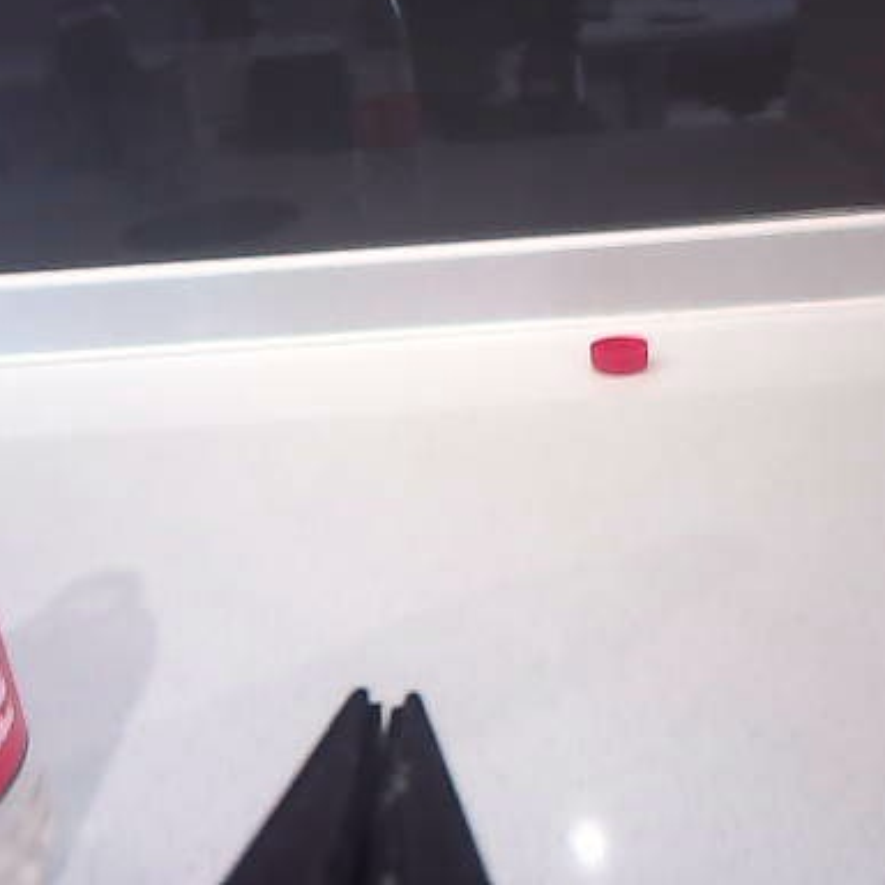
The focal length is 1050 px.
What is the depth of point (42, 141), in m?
0.657
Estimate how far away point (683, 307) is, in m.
0.675
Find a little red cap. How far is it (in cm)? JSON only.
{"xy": [616, 353], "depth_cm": 59.3}
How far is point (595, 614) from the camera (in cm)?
37.6
